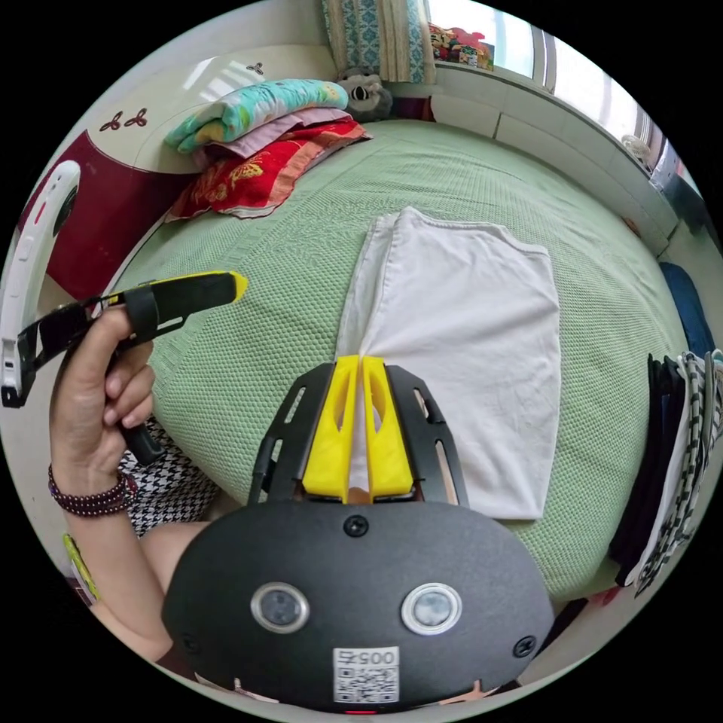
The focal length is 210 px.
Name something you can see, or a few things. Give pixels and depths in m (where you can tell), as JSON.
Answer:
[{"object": "plush toy", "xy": [365, 86]}, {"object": "red pillow", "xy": [269, 167]}, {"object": "green bedspread", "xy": [263, 331], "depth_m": 0.253}, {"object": "white t-shirt", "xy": [467, 324], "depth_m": 0.223}]

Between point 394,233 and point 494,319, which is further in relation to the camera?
point 394,233

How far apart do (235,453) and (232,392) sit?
0.076 meters

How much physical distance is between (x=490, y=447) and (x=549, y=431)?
8.7cm

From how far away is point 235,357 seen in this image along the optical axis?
9.82 inches

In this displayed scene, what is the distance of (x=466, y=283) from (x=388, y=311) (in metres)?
0.116

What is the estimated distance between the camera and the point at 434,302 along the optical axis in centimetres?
23.5

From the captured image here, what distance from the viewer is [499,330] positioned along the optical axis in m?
0.224

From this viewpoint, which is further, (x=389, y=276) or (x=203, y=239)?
(x=203, y=239)

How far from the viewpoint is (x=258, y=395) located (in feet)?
0.757

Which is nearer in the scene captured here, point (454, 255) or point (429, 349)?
point (429, 349)

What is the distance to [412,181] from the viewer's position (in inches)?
13.79

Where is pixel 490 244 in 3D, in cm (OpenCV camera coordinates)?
(20.2, -19.7, 26.7)

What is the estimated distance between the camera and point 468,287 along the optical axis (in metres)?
0.241

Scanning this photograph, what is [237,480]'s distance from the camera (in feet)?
0.695

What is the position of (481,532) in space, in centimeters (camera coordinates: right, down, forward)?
(3.2, 4.5, 4.2)

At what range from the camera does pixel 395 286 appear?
0.240 meters

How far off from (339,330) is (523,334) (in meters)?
0.233
